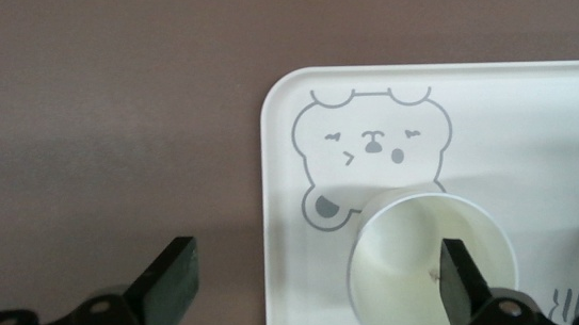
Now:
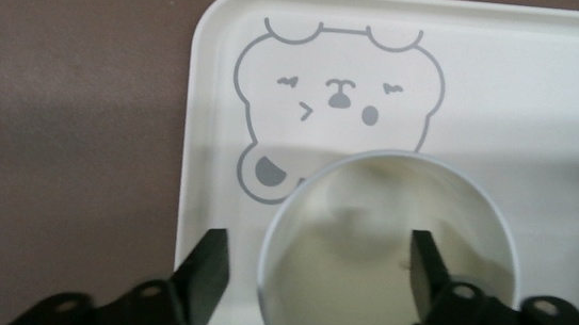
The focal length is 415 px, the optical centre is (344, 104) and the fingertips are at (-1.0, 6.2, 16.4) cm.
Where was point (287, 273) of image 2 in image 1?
[351, 284]
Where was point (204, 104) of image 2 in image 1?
[273, 162]
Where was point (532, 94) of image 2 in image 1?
[518, 125]
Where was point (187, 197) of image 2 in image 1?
[269, 234]
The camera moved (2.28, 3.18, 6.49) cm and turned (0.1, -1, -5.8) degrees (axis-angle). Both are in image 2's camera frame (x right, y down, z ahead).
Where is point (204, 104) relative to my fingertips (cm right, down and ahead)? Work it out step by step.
Match in image 1: (273, 162)
Lens distortion: small
Corrected for the turn = (273, 162) rotated by (-0.1, 1, 5.8) degrees = (275, 155)
Parallax in x = 275 − 204 = 71 px
Pixels from centre = 275 − 344 = -69 px
Depth = (focal length × move right − pixels from centre × move ahead) ÷ parallax = (415 × 2.28 − (-69) × 6.49) ÷ 71 = (946.2 − (-447.81)) ÷ 71 = 1394.01 ÷ 71 = 19.6 cm
Right of the camera = (x − centre x) × depth ÷ focal length = (204 − 344) × 19.6 ÷ 415 = -6.6 cm
Down from the camera = (y − centre y) × depth ÷ focal length = (104 − 104) × 19.6 ÷ 415 = 0.0 cm
Offset = (right, down, depth) − fingertips = (-6.6, 0.0, 19.6) − (-1.0, 6.2, 16.4) = (-5.6, -6.2, 3.2) cm
Between the fingers? no
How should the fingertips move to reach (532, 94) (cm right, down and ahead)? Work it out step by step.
Match in image 1: (518, 125)
Lens distortion: small
Corrected for the turn = (518, 125) rotated by (-0.1, 1, 5.8) degrees = (524, 144)
Parallax in y = 144 − 94 = 50 px
Pixels from centre = 144 − 104 = 40 px
Depth = (focal length × move down − pixels from centre × move ahead) ÷ parallax = (415 × 3.18 − 40 × 6.49) ÷ 50 = (1319.7 − 259.6) ÷ 50 = 1060.1 ÷ 50 = 21.2 cm
Right of the camera = (x − centre x) × depth ÷ focal length = (532 − 344) × 21.2 ÷ 415 = 9.6 cm
Down from the camera = (y − centre y) × depth ÷ focal length = (94 − 104) × 21.2 ÷ 415 = -0.5 cm
Offset = (right, down, depth) − fingertips = (9.6, -0.5, 21.2) − (-1.0, 6.2, 16.4) = (10.6, -6.7, 4.8) cm
Between the fingers? no
